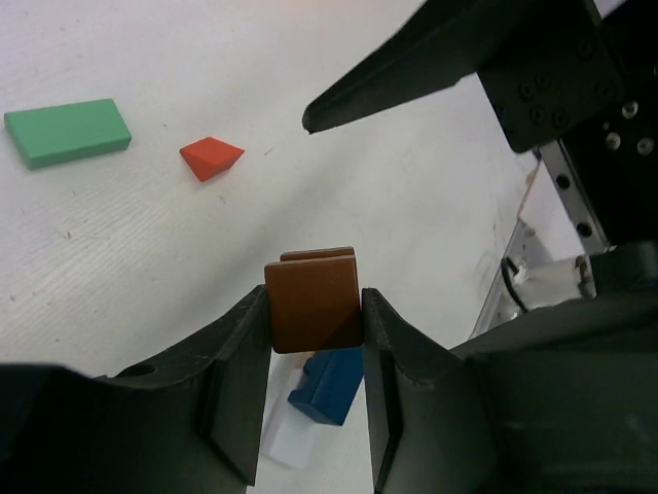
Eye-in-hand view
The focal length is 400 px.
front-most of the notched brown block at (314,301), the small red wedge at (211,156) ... notched brown block
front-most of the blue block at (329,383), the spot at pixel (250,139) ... blue block at (329,383)
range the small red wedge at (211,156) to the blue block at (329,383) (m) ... 0.177
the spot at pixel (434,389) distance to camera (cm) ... 4.2
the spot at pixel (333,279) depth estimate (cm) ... 15.4
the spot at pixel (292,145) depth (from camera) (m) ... 0.360
